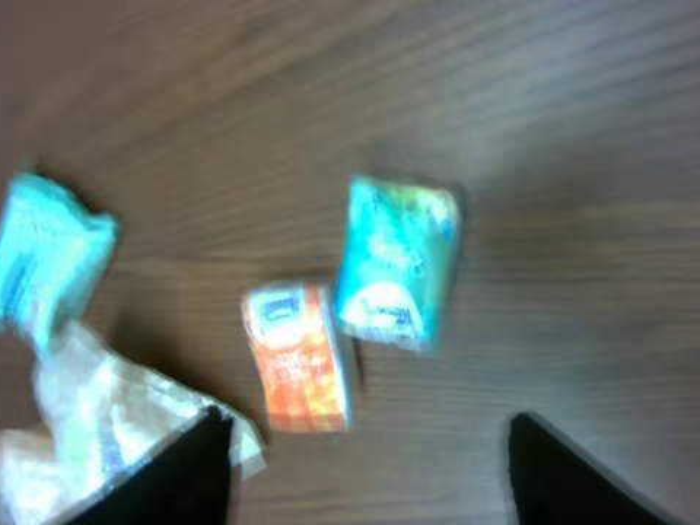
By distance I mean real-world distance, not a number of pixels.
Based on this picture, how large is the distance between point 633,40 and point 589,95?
1.05 inches

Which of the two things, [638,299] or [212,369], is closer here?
[638,299]

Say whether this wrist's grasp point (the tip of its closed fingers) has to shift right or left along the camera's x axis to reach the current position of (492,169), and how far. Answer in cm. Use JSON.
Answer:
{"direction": "right", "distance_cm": 6.2}

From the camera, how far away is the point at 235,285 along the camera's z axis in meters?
0.29

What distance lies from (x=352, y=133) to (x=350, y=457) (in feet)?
0.63

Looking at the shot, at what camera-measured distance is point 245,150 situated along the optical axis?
10.62 inches

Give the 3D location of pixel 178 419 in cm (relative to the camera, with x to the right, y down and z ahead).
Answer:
(-10.4, 9.6, 29.6)

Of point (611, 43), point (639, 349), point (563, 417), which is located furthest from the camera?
point (563, 417)

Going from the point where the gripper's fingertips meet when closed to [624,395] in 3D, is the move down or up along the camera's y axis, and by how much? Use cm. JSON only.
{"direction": "down", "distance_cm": 3.1}

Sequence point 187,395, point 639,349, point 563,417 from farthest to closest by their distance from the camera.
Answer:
point 187,395, point 563,417, point 639,349

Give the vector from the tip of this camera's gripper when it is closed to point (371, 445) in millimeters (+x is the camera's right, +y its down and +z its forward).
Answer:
(7, 76, 190)

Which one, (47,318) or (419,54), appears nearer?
(419,54)

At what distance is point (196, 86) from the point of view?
27.2cm

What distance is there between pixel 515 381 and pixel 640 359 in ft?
0.20

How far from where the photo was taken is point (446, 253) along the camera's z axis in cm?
22.0

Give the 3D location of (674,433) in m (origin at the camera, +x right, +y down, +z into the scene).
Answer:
(0.158, 0.084, 0.218)

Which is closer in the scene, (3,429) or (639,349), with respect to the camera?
(639,349)

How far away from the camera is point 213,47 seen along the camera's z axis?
26.2 centimetres

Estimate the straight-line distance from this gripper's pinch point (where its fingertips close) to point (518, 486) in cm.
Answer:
2.7

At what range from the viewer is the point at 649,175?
19.8 cm

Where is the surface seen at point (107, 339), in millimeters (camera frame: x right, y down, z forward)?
(-171, 54, 346)

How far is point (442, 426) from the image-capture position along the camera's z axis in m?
0.26

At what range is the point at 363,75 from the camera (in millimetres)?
235

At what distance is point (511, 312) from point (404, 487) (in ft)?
0.43

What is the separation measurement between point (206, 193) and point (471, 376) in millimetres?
185

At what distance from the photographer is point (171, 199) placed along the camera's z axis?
29.6 centimetres

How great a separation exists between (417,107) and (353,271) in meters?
0.09
